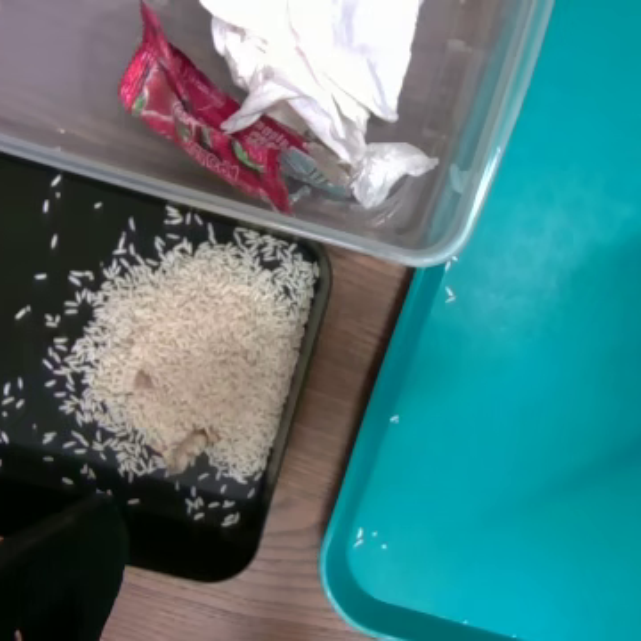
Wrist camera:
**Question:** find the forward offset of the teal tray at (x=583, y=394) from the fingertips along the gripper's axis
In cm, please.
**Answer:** 21.1

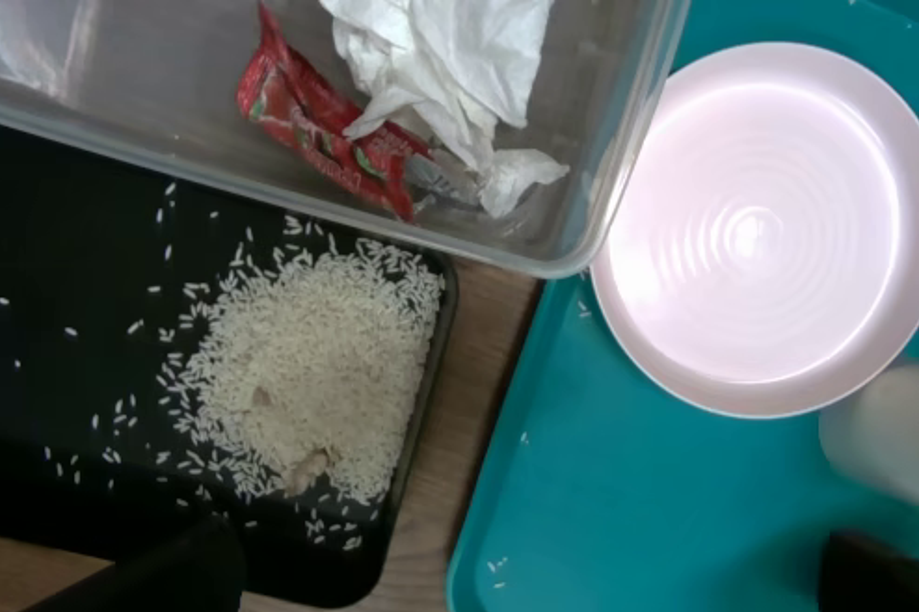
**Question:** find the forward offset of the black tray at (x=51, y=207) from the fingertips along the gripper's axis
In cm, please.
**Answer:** 21.9

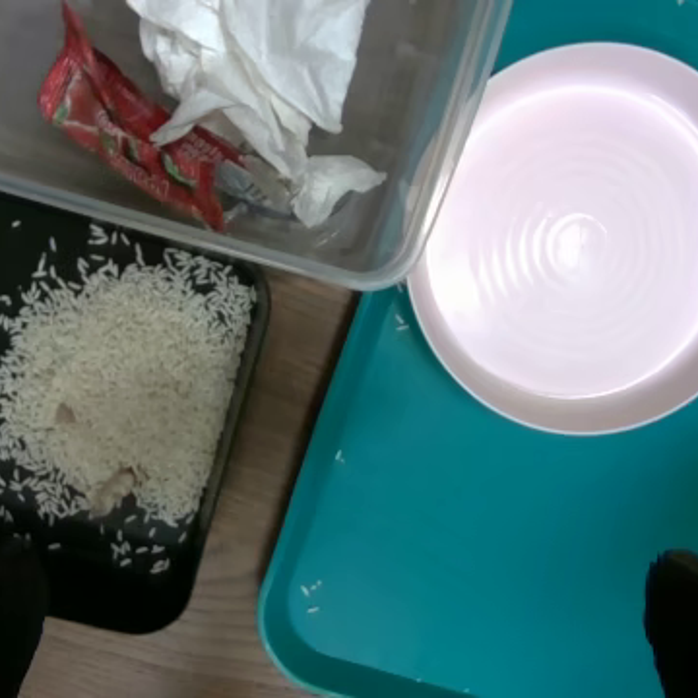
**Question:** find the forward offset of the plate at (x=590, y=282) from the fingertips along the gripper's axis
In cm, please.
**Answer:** 23.6

